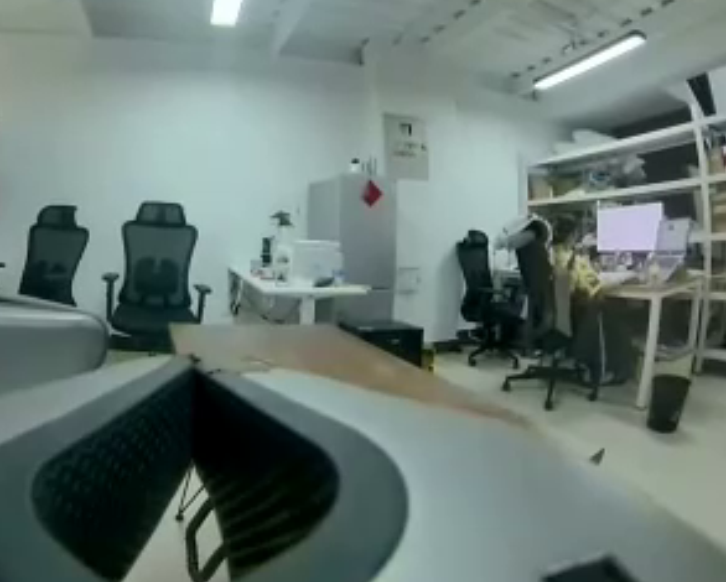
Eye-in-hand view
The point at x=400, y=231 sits 3.18 metres from the camera.
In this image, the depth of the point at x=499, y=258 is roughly 3.79 metres.
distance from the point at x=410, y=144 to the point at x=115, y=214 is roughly 2.47 metres
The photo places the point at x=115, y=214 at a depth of 2.23 metres.
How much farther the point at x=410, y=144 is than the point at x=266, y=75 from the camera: 0.53 metres.
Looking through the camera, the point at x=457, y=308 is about 3.57 metres away.
